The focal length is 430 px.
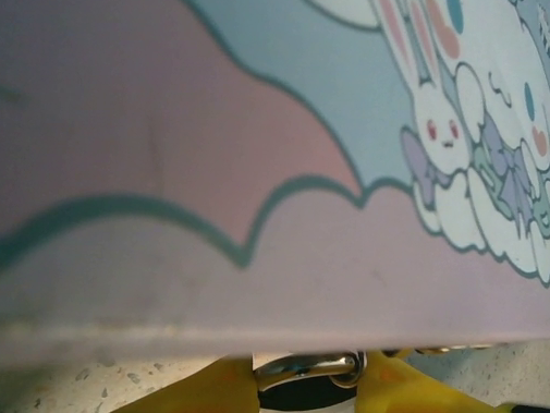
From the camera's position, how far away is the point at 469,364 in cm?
24.9

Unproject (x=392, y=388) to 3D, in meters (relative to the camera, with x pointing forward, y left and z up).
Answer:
(0.072, -0.021, -0.032)

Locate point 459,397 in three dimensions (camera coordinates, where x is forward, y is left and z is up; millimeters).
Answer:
(68, -31, -32)

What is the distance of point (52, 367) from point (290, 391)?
0.055 meters

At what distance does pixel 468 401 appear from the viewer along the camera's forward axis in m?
0.067

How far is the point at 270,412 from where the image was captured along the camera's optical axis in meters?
0.089

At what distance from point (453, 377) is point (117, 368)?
0.199m

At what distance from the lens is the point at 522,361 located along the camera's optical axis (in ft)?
1.036

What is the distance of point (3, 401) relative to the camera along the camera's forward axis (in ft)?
0.299

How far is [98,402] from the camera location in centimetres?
10.4

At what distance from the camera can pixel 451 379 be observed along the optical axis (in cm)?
23.2

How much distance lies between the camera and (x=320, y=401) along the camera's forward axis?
8.8 cm

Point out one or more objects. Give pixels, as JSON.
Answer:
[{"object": "padlock", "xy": [304, 373]}]

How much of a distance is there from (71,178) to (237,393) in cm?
5.7
